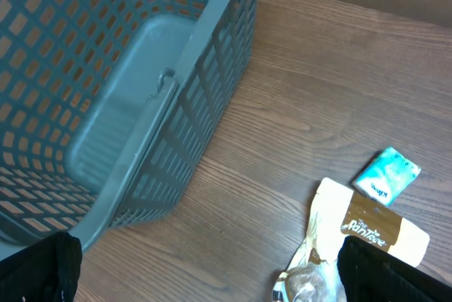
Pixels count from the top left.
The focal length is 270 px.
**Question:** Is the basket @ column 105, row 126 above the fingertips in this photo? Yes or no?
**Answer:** Yes

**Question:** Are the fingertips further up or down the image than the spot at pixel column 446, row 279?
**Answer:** Up

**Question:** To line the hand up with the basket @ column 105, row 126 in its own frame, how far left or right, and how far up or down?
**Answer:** 18.5 cm to the left and 10.5 cm down

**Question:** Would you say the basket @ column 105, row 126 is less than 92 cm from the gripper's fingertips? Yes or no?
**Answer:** Yes

